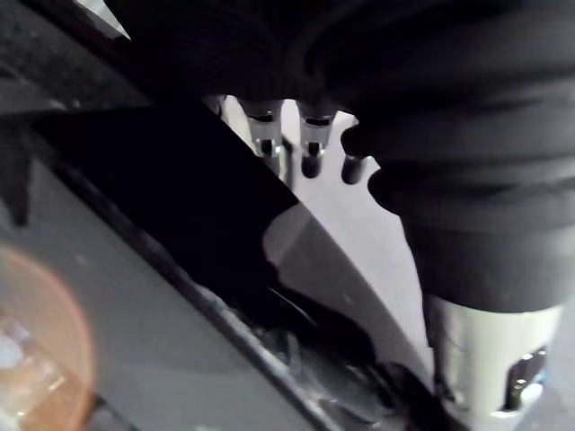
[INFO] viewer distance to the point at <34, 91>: 3.2 inches
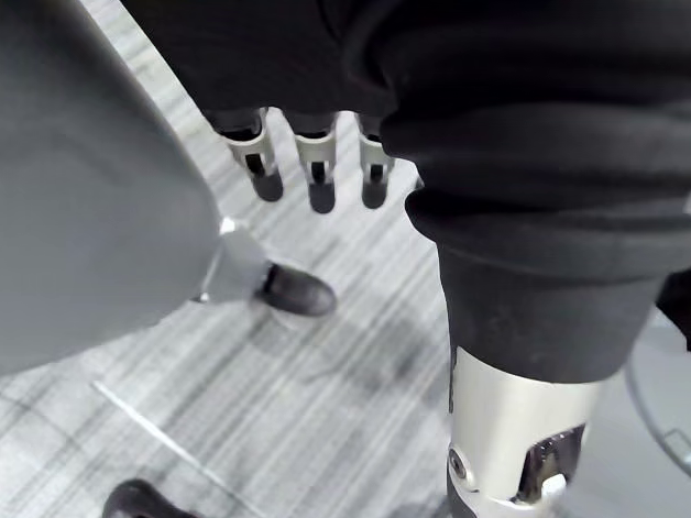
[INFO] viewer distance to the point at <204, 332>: 20.2 inches
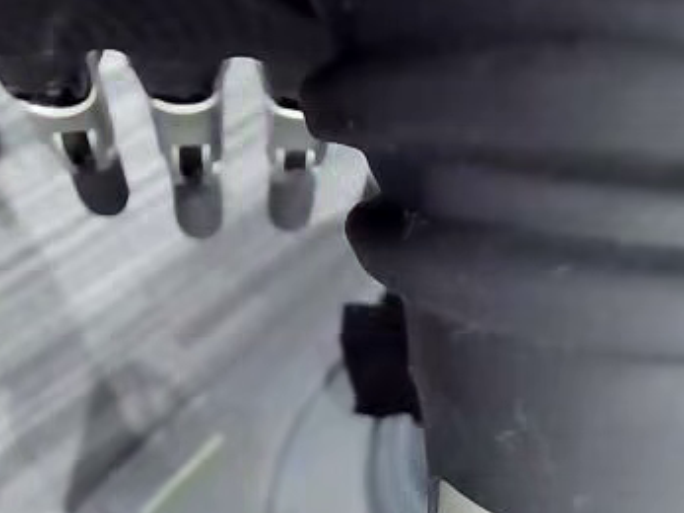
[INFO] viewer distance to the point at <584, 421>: 2.3 inches
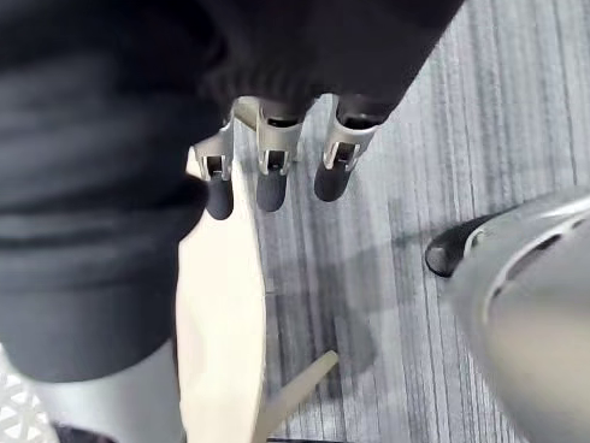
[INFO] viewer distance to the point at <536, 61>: 21.4 inches
